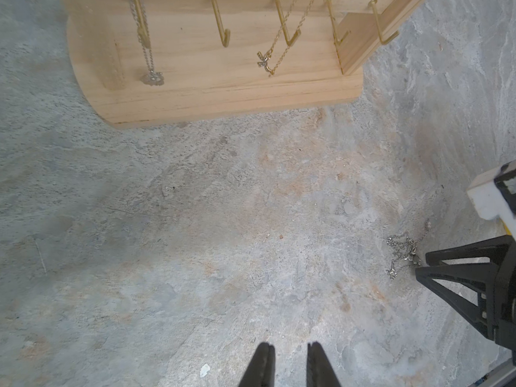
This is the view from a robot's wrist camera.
Input: How much more forward travel do the fingers need to be level with the wooden stand at (216, 83)?
Options: 0.169 metres | 0.285 metres | 0.100 metres
Output: 0.169 metres
Input: In the wrist camera image, what side-to-side and up-down translation aligns the tool tip with the wooden stand at (216, 83)?
Options: left: 0.062 metres; down: 0.078 metres | right: 0.062 metres; up: 0.078 metres | left: 0.062 metres; up: 0.078 metres | right: 0.062 metres; down: 0.078 metres
Output: left: 0.062 metres; up: 0.078 metres
